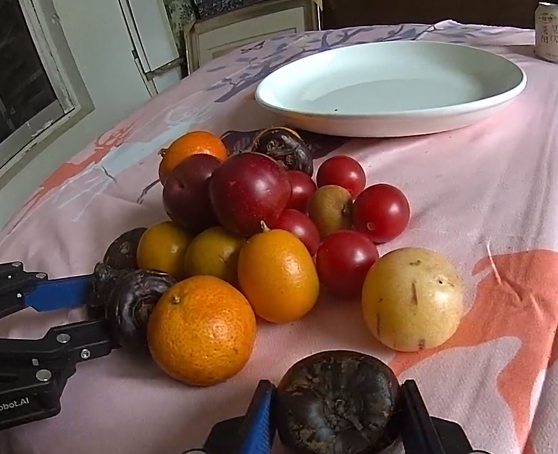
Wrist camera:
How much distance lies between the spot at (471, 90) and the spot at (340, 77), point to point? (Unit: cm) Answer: 15.2cm
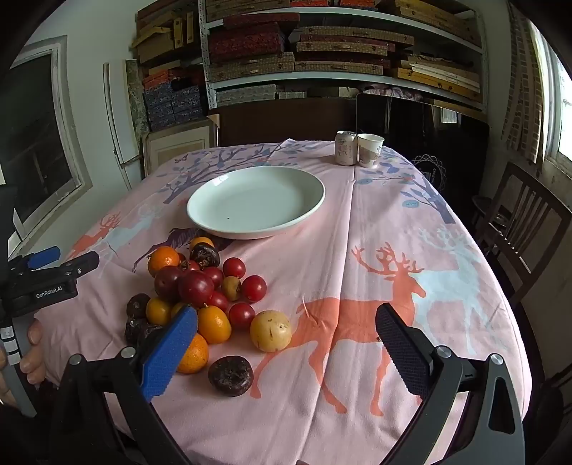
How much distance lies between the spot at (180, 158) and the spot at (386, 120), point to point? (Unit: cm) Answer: 108.7cm
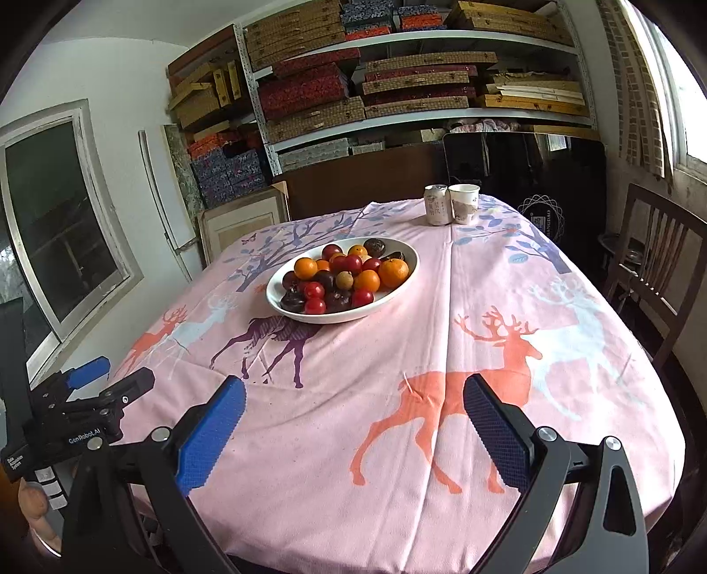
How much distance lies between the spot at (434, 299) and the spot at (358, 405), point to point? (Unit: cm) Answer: 19.3cm
